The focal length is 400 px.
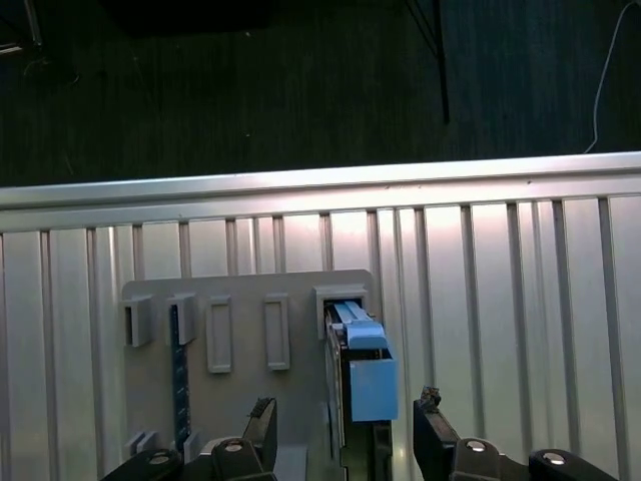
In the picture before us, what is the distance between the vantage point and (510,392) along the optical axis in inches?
12.93

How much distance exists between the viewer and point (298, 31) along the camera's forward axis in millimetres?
1169

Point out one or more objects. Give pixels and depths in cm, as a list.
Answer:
- disk [361, 351]: 17.6 cm

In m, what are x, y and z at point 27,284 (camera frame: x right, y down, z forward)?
(-0.246, 0.033, 0.328)

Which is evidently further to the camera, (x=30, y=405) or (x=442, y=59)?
(x=442, y=59)

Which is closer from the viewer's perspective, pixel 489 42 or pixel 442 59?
pixel 442 59

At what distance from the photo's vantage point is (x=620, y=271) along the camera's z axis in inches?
13.07

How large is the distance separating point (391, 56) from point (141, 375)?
3.724 feet

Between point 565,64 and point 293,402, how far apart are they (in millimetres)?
1330

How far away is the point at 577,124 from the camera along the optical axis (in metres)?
1.172

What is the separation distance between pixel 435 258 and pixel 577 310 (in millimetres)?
128

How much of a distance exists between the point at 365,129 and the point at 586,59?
27.91 inches

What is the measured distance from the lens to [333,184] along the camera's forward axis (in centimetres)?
33.3

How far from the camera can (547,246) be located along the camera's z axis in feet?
1.092

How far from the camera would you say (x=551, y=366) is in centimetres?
32.9

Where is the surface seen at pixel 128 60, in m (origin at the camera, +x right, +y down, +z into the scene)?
(-0.570, -0.548, 1.164)

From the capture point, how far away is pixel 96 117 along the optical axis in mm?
1159
